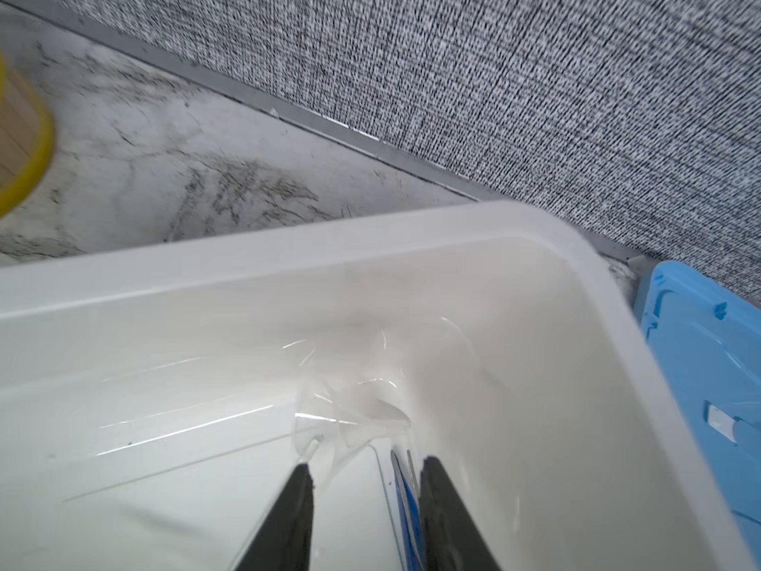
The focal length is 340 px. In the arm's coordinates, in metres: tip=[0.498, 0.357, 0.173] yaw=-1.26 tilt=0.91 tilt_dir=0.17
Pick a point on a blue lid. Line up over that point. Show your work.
Blue lid: at (712, 361)
Where the gripper would land: (318, 465)
Gap right in the picture ≈ 0.366 m
Gap up in the picture ≈ 0.078 m
Picture right, in the arm's axes = (cos(yaw), sin(yaw)) = (cos(-1.26), sin(-1.26)) = (0.306, -0.952)
Picture up, in the arm's axes = (-sin(yaw), cos(yaw)) = (0.952, 0.306)
Move = gap right × picture right + gap up × picture up = 0.366 × (0.306, -0.952) + 0.078 × (0.952, 0.306) = (0.186, -0.325) m
New position = tip + move = (0.498, 0.357) + (0.186, -0.325) = (0.684, 0.032) m
Length of the move = √(0.186² + (-0.325)²) = 0.374 m
Lined up to begin with (within 0.02 m)? 0.374 ≥ 0.02, so no
